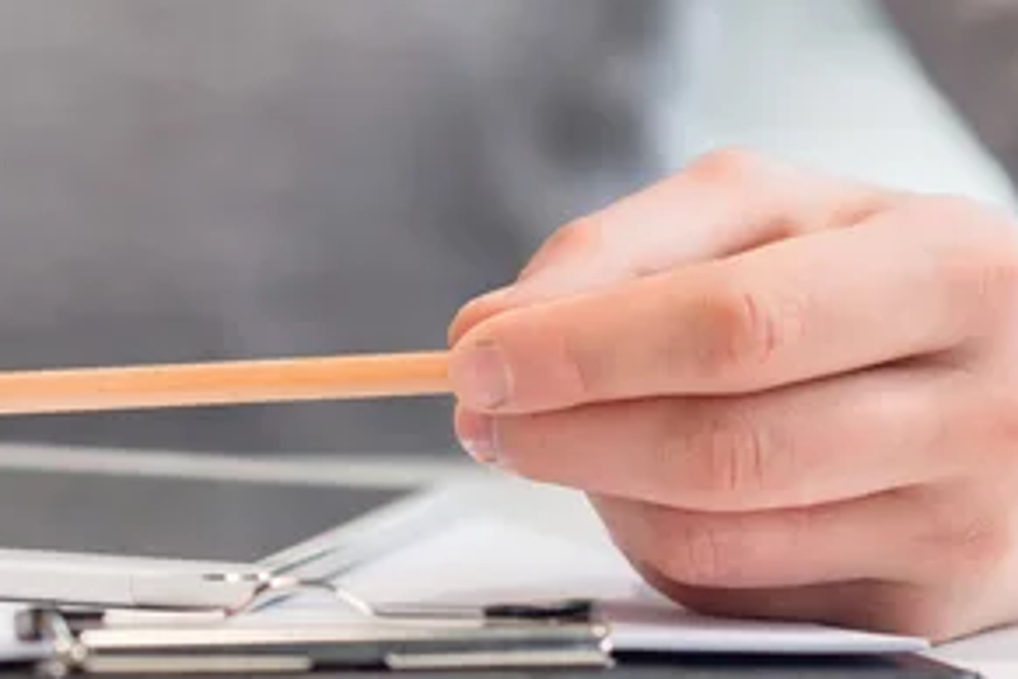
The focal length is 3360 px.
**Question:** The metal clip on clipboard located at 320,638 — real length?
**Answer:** approx. 10.3 cm

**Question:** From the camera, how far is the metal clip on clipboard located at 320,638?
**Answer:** approx. 59.6 cm

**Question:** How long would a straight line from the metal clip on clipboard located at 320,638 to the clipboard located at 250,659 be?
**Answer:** approx. 1.4 cm

